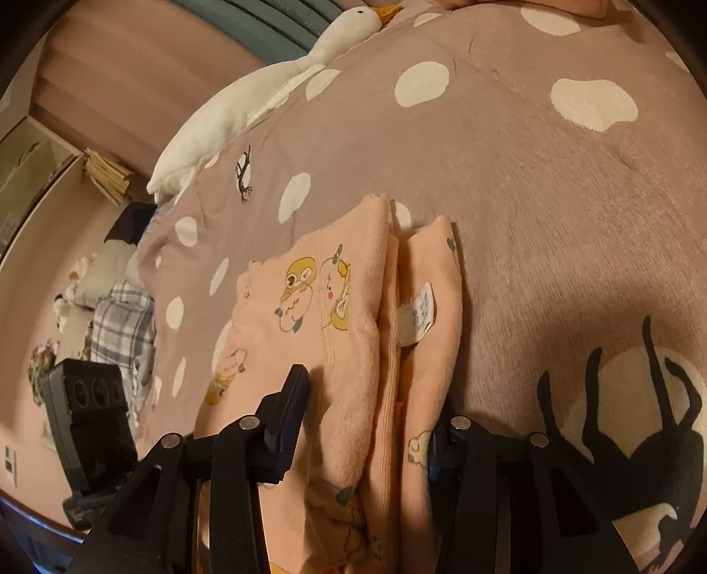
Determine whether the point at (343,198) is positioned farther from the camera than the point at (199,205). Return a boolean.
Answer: false
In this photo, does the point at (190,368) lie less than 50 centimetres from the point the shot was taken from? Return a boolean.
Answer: true
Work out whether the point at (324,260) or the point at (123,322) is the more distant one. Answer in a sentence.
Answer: Given the point at (324,260) and the point at (123,322), the farther one from the lens is the point at (123,322).
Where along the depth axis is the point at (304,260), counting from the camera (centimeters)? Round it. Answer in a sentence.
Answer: In this image, the depth of the point at (304,260) is roughly 17 centimetres.
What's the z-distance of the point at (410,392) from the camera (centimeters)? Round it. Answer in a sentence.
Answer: The distance from the camera to the point at (410,392) comes out to 9 centimetres.
